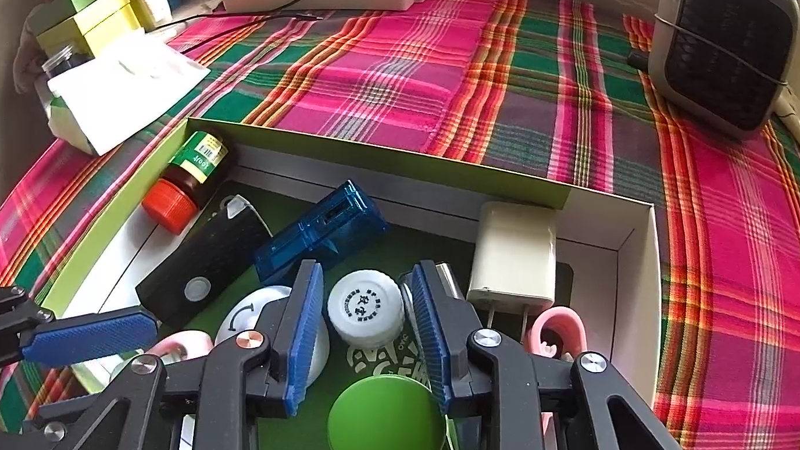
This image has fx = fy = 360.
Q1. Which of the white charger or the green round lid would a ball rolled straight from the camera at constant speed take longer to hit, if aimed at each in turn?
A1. the white charger

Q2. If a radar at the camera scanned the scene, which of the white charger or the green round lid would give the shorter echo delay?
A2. the green round lid

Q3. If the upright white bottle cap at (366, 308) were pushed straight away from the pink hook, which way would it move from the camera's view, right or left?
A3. left

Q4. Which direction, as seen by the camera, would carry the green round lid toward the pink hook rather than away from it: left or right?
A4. right

